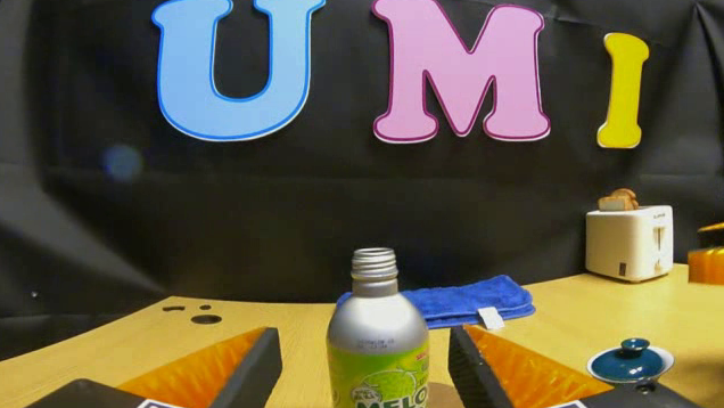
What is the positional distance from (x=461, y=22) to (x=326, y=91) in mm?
296

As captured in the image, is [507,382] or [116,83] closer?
[507,382]

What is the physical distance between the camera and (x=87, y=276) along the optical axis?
24.27 inches

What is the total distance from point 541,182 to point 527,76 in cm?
23.0

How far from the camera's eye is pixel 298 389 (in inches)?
13.12

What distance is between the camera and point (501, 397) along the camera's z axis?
9.3 centimetres

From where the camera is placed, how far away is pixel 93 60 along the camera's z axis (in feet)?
1.796

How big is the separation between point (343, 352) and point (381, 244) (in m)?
0.453

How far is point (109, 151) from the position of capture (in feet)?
1.917

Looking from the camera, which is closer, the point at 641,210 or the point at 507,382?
the point at 507,382

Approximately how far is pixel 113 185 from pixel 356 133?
1.618 feet

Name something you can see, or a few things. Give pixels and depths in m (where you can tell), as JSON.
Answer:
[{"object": "round coaster", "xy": [444, 405], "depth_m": 0.285}, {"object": "blue cloth", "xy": [467, 301], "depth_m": 0.563}, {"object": "water bottle", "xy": [379, 385]}, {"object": "white toaster", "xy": [630, 242], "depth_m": 0.553}, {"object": "teacup", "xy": [630, 362]}]

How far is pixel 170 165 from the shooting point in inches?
23.49

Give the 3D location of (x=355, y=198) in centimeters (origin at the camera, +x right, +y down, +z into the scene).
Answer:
(-1.1, -0.9, 62.5)

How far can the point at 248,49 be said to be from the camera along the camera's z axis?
0.565m

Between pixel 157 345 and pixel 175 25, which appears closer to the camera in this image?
pixel 157 345

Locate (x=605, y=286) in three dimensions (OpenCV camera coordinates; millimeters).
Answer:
(457, 195, 567)

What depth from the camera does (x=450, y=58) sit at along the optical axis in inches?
22.99
